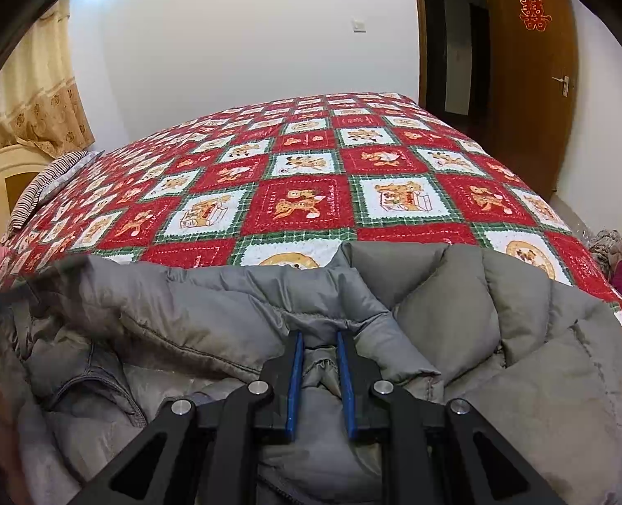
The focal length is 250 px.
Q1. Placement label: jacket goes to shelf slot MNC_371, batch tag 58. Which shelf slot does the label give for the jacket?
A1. MNC_371

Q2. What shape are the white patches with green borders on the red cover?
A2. Roughly square

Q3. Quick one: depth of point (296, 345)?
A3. Estimated at 9.8 cm.

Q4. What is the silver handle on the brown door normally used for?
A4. It is used to open and close the door.

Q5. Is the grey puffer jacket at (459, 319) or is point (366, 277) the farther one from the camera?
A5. Looks like point (366, 277).

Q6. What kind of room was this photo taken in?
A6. It looks like a bedroom with white walls.

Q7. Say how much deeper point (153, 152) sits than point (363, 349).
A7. 44.3 cm behind.

